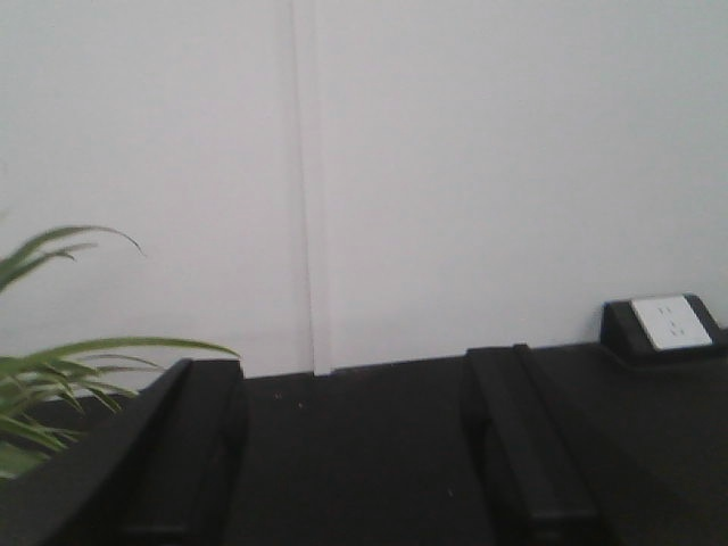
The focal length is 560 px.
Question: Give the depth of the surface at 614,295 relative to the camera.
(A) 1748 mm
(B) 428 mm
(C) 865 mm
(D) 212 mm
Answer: C

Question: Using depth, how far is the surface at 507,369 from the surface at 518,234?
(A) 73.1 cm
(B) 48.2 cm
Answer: A

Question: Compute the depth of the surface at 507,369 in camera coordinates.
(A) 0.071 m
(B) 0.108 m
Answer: B

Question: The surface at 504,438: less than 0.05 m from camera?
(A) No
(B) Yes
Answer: A

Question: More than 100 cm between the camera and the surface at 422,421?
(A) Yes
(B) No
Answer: B

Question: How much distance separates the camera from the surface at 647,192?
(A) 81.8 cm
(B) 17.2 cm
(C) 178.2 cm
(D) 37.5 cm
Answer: A

